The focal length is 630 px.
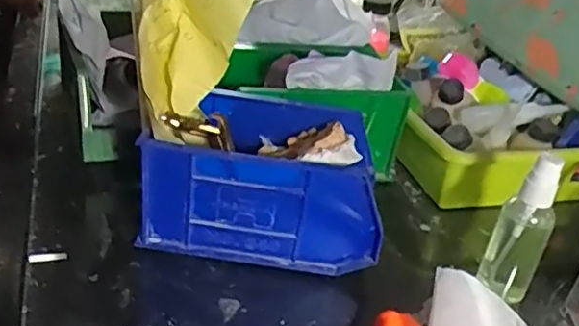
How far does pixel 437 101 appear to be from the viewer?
0.577m

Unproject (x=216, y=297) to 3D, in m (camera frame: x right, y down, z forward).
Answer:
(-0.048, 0.089, 0.414)

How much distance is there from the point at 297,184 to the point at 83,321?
0.529 feet

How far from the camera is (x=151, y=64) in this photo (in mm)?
432

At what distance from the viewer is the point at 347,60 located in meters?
0.500

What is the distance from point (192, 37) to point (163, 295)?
0.179 meters

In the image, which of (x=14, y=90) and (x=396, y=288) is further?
(x=14, y=90)

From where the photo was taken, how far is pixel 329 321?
0.414 metres

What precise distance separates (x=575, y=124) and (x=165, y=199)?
34.9 centimetres

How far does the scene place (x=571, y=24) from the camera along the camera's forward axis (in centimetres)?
56.5

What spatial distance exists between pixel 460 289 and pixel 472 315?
0.016 m

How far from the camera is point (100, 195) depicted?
533 millimetres

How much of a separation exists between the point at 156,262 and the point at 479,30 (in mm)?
386

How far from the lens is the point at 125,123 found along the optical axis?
518mm

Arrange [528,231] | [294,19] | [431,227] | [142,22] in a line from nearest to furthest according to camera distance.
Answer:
[142,22] → [528,231] → [431,227] → [294,19]

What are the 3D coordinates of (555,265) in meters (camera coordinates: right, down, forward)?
(0.238, 0.093, 0.579)

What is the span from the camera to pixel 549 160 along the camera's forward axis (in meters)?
0.413

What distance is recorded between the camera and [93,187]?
20.82 inches

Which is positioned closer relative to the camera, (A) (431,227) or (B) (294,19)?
(A) (431,227)

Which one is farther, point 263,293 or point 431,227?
point 431,227

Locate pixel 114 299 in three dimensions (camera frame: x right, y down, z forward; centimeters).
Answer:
(-11.2, 8.8, 40.0)

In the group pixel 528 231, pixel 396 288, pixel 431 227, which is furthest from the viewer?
pixel 431 227

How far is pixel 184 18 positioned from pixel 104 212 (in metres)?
0.193
